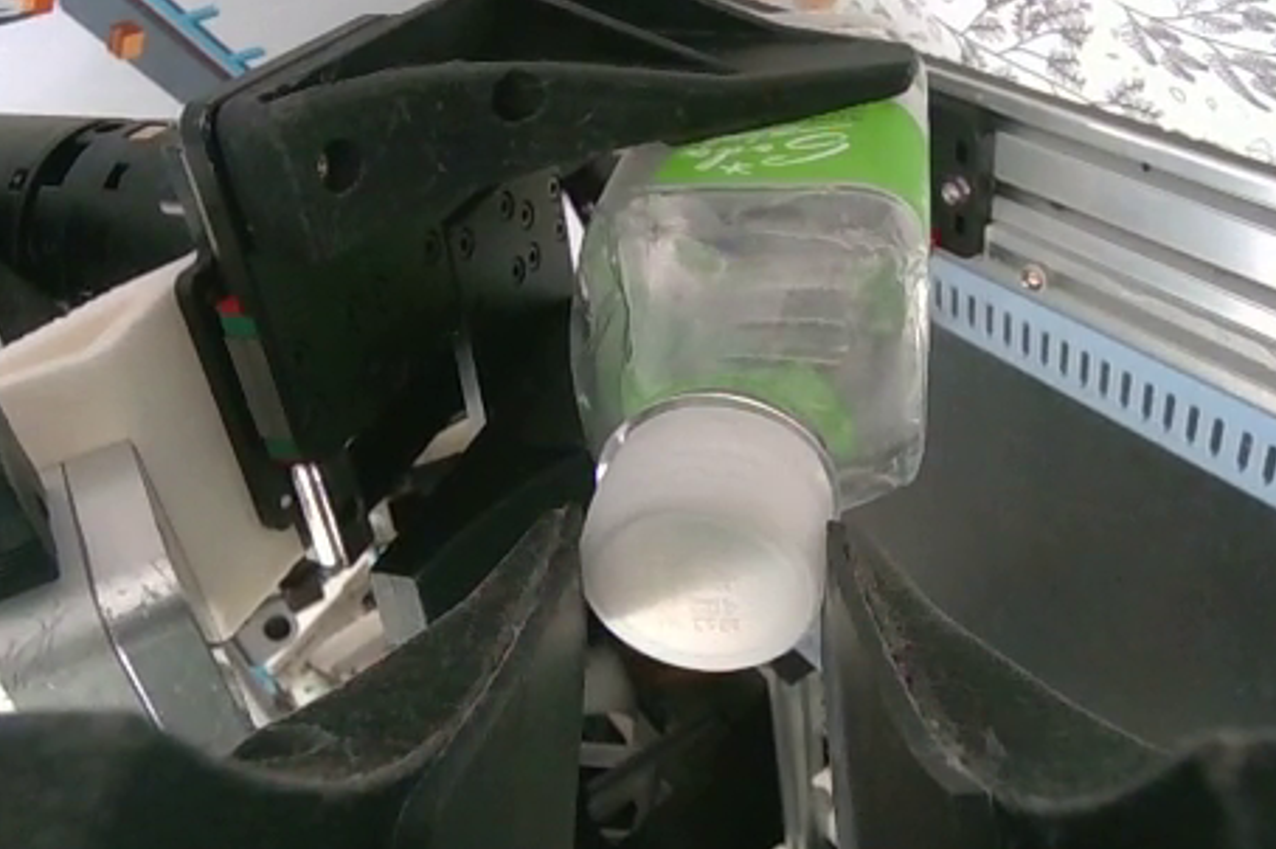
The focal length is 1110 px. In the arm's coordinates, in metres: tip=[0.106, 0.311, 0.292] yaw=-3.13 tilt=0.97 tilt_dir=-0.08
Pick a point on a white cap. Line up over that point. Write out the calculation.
White cap: at (712, 501)
Where the gripper would land: (854, 454)
Error right in the image: about 0.007 m, after correcting for the viewing angle (in raw pixels, the point is left of the landing spot)
Error up in the image: about 0.018 m, after correcting for the viewing angle (in raw pixels, the point is below the landing spot)
Image right, in the arm's axes = (cos(yaw), sin(yaw)) = (cos(-3.13), sin(-3.13)) = (-1.000, -0.012)
Image up, in the arm's axes = (-sin(yaw), cos(yaw)) = (0.012, -1.000)
Move = error right * image right + error up * image up = 0.007 * (-1.000, -0.012) + 0.018 * (0.012, -1.000) = (-0.007, -0.018) m
New position = tip + move = (0.106, 0.311) + (-0.007, -0.018) = (0.099, 0.293) m
Distance to move = sqrt((-0.007)^2 + (-0.018)^2) = 0.019 m
Lined up before moving (within 0.02 m)? 0.019 < 0.02, so yes
